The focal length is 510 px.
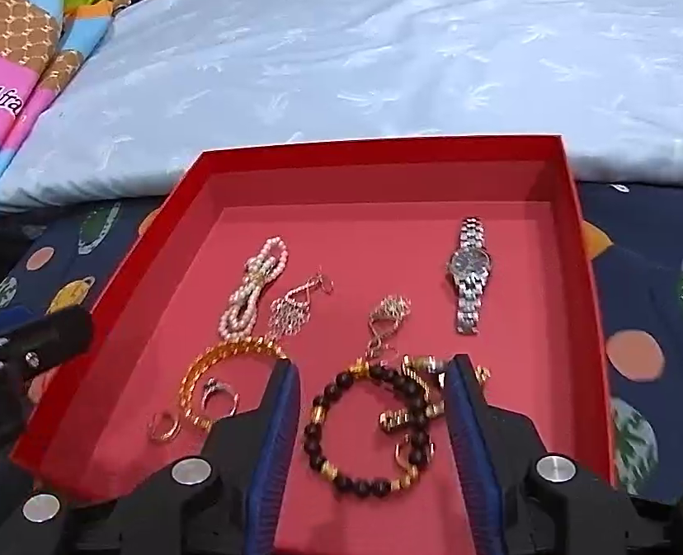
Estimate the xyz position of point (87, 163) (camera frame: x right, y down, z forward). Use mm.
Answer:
(-222, -96, 399)

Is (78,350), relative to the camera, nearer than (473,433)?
No

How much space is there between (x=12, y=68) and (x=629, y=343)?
69.8 centimetres

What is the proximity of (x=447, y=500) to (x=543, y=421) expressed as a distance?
55 millimetres

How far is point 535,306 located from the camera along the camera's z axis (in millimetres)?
251

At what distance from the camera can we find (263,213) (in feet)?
1.151

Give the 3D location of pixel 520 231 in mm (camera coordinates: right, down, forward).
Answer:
(107, -27, 291)

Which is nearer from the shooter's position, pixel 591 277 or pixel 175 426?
pixel 591 277

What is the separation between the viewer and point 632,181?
11.41 inches

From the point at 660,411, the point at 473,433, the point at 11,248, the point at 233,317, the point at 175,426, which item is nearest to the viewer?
the point at 473,433

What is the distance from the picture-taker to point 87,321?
0.571ft

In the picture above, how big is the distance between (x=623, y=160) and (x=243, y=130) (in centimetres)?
27.5

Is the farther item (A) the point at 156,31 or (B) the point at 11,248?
(A) the point at 156,31

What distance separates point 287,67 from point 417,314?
303mm

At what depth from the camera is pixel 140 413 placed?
0.253 metres

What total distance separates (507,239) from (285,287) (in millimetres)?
133

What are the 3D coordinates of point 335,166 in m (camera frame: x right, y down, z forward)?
(-0.004, -0.071, 0.324)

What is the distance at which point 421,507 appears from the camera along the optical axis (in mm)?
194

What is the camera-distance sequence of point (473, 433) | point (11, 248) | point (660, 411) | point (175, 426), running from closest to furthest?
point (473, 433) → point (660, 411) → point (175, 426) → point (11, 248)

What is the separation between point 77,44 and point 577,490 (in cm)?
79.8

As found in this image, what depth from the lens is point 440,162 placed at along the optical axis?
30.5 cm

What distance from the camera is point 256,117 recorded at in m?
0.392

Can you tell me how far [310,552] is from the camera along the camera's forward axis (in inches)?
5.62
